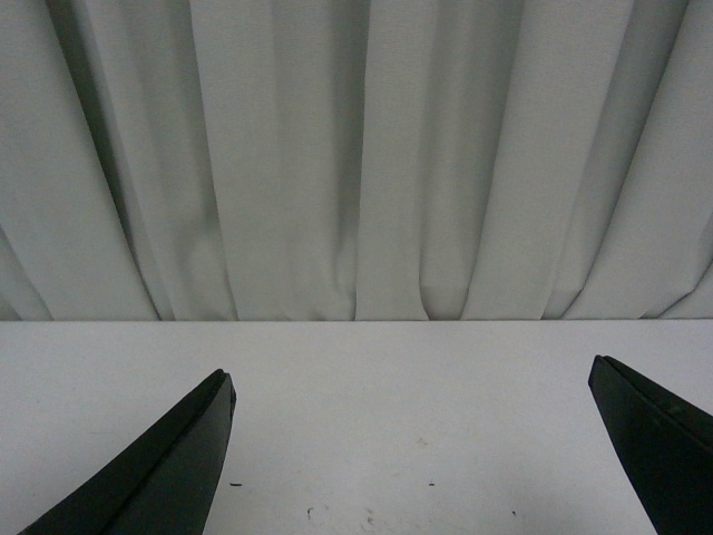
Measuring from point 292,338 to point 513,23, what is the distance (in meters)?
0.382

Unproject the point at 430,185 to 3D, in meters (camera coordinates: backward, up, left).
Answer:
(-0.433, 0.085, -0.072)

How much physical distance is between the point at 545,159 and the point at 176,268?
396mm

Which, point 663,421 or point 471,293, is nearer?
point 663,421

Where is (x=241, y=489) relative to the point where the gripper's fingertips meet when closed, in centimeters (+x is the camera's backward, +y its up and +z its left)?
(-25.5, -15.3, 10.1)

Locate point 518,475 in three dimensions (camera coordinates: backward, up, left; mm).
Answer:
(-364, -167, -134)

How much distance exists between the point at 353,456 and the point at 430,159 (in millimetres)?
276

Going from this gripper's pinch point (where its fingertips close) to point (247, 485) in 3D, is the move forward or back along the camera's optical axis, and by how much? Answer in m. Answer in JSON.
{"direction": "forward", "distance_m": 0.258}

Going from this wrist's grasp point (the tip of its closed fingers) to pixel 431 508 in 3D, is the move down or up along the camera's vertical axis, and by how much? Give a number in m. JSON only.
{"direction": "down", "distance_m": 0.159}

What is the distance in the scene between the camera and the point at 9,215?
457 mm

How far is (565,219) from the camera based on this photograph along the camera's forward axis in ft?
1.421

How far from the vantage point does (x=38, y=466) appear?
1.237 ft

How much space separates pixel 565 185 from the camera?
16.18 inches

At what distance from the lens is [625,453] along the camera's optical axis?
89 mm

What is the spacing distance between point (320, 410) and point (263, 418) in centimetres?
5.4

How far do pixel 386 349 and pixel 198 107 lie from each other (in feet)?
1.027

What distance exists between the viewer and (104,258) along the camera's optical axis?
19.31 inches

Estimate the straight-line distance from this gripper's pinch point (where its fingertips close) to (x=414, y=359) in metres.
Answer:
0.397

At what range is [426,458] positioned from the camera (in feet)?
1.241

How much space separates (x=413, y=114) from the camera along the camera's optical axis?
380 millimetres

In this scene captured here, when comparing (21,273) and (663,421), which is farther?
(21,273)

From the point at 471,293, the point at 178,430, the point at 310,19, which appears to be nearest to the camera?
the point at 178,430

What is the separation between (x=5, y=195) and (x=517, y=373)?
21.90 inches

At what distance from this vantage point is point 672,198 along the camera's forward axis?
0.422m

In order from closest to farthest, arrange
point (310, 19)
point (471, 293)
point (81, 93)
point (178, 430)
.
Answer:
point (178, 430) → point (310, 19) → point (81, 93) → point (471, 293)

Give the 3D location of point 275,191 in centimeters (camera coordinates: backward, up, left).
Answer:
(-43.0, 7.9, 7.9)

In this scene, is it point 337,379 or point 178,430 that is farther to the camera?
point 337,379
